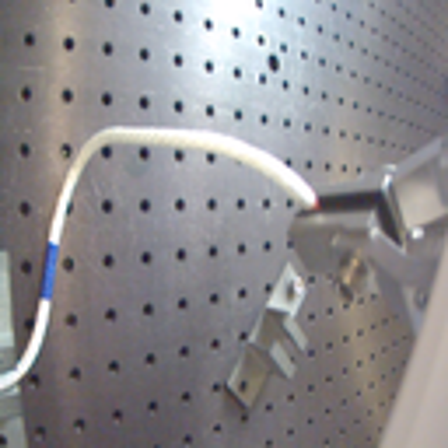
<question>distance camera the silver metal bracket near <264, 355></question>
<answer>261 mm</answer>
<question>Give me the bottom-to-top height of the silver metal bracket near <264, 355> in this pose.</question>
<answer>29 mm</answer>
